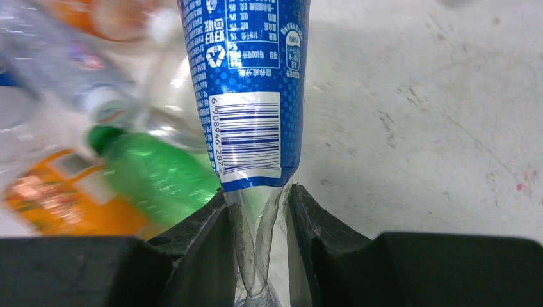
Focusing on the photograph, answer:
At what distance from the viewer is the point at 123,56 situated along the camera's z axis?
265 millimetres

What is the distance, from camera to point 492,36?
21.5cm

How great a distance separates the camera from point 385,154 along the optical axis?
0.747 feet

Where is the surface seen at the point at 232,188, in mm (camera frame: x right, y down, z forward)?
(-13, 12, 94)

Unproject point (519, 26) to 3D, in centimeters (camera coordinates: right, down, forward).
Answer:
(19.3, -9.8, 21.2)

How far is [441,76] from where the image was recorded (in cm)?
22.1

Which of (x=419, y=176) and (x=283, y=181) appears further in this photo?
(x=419, y=176)

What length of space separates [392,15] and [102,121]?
25.9 centimetres

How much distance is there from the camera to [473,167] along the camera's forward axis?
0.217 m

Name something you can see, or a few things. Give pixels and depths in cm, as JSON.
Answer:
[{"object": "squashed blue-label bottle", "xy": [246, 96], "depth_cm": 8.7}]

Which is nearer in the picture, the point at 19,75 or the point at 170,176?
the point at 170,176

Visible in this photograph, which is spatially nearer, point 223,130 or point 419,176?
point 223,130

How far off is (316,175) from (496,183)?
0.460 ft

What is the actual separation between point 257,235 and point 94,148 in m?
0.202

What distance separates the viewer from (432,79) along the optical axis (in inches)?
8.74

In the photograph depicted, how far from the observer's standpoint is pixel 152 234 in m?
0.227

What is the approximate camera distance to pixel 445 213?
0.221 m
